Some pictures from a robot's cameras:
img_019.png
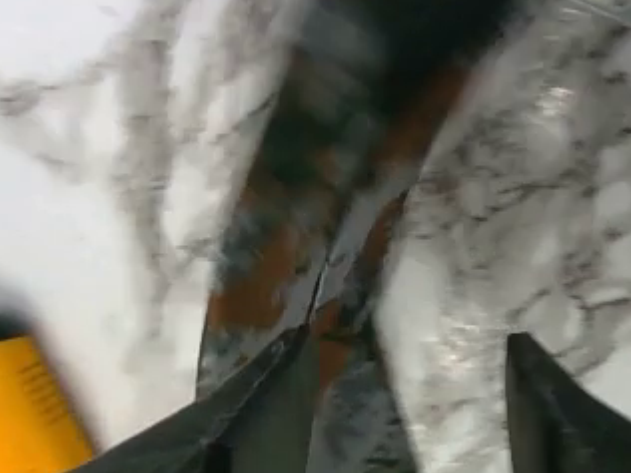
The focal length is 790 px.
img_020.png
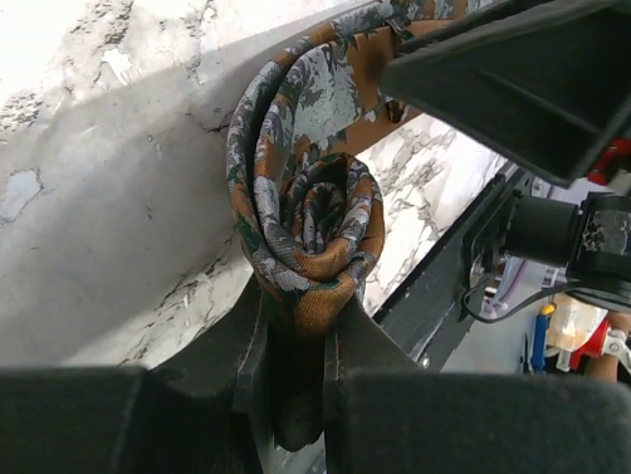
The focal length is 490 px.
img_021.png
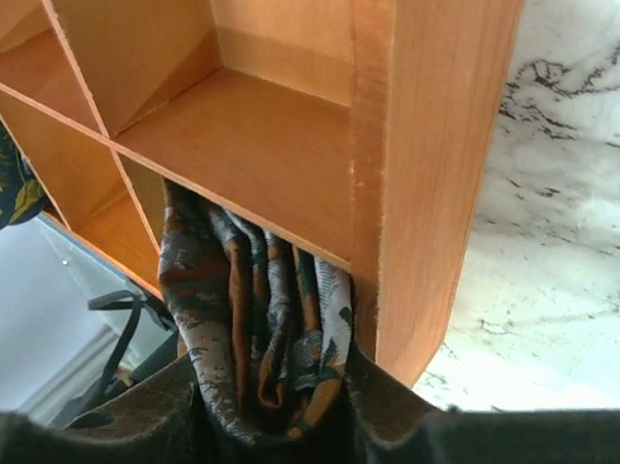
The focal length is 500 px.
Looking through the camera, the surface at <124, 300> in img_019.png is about 10 inches away.
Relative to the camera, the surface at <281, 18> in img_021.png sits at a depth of 5 inches.
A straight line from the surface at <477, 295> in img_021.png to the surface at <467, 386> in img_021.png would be 2 inches long.
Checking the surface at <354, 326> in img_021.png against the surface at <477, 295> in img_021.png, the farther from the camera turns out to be the surface at <477, 295> in img_021.png.
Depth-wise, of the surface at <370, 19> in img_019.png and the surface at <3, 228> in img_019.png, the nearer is the surface at <370, 19> in img_019.png.
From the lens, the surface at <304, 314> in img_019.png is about 8 inches away.
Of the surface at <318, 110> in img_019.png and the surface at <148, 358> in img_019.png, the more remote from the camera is the surface at <148, 358> in img_019.png.
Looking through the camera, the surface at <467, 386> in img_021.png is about 8 inches away.
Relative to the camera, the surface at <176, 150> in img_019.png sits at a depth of 9 inches.
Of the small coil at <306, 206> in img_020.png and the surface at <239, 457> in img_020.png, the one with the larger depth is the small coil at <306, 206> in img_020.png.
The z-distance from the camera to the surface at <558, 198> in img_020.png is 19 inches.
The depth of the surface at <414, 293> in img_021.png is 5 inches.
